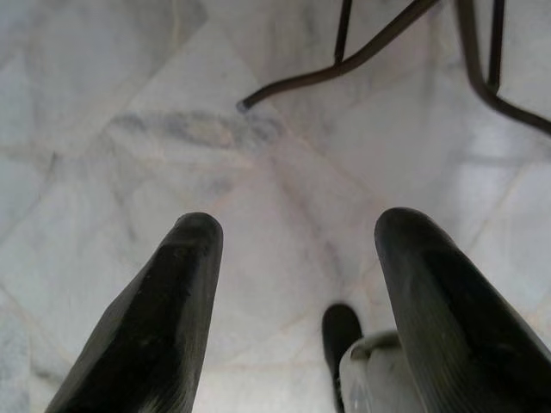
Q1. distance camera the point at <208, 135>
I need it in centimetres. Reply in plain English.
A1. In camera coordinates, the point at <208, 135> has a depth of 72.4 cm.

Q2. Compare the point at <411, 229> with the pale floor located at <129, 104>: which one is closer to the camera? Reply in plain English.
A2. For the point at <411, 229> versus the pale floor located at <129, 104>, closer to the camera is the point at <411, 229>.

Q3. Tell me the distance from the viewpoint to the point at <243, 220>. I need it in centimetres. Reply in plain English.
A3. The photo places the point at <243, 220> at a depth of 68.1 cm.

Q4. Depth estimate for the point at <453, 85>, please. I need it in centimetres. Reply in plain English.
A4. Judging by eye, the point at <453, 85> is 67.9 cm from the camera.

Q5. Tell me the distance from the viewpoint to the point at <156, 21>. I need it in centimetres. Reply in plain English.
A5. The camera sees the point at <156, 21> at a depth of 83.2 cm.

Q6. Estimate depth: the point at <371, 280>. I need it in centimetres. Reply in plain English.
A6. In this image, the depth of the point at <371, 280> is roughly 63.5 cm.

